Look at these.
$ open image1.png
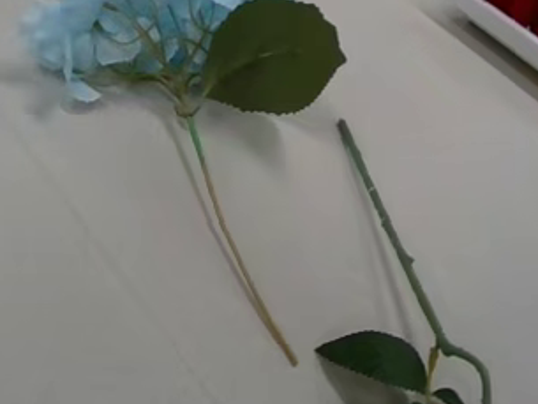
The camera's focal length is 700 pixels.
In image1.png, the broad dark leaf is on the right.
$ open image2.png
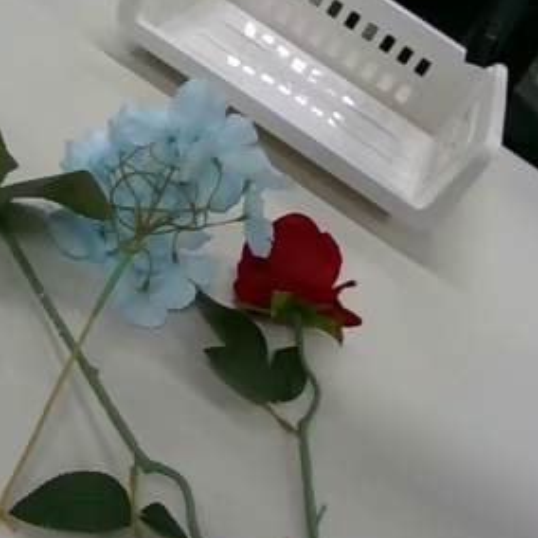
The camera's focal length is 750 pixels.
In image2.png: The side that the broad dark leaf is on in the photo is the left.
